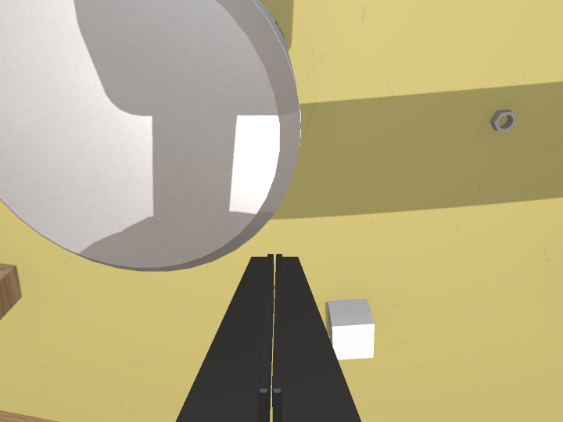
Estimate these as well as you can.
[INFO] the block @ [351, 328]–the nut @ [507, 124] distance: 0.137 m.
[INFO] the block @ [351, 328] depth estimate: 0.223 m.
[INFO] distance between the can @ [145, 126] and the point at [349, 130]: 0.140 m.
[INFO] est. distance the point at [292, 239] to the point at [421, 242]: 0.076 m.
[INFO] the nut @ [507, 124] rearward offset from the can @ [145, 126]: 0.120 m.
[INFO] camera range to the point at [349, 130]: 0.192 m.
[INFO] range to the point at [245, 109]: 0.067 m.
